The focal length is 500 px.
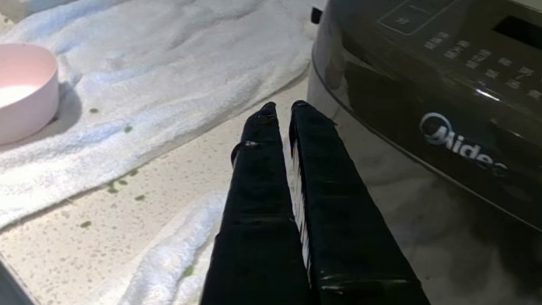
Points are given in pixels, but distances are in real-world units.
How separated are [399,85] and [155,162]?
0.862ft

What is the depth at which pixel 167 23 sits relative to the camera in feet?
1.959

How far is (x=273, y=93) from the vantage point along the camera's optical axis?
51.3cm

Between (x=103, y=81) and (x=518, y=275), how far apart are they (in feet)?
1.368

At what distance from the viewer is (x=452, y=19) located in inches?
9.49

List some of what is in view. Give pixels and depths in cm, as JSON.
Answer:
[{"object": "cooker", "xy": [529, 116], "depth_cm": 19.8}]

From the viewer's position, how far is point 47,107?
0.434m

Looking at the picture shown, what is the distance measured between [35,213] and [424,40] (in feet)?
1.027

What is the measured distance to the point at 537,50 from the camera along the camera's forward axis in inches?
8.69

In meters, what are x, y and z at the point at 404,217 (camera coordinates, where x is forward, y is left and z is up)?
(0.257, -0.067, -0.033)

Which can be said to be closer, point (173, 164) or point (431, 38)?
point (431, 38)

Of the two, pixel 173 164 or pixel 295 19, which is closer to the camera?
pixel 173 164

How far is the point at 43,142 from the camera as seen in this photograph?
1.406ft

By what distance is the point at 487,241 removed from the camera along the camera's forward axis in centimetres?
22.9

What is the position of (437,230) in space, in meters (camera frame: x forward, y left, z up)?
(0.248, -0.081, -0.038)

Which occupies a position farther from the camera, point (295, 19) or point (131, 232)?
point (295, 19)

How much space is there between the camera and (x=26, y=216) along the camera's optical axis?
37.9 cm

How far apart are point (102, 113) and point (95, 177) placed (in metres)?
0.085
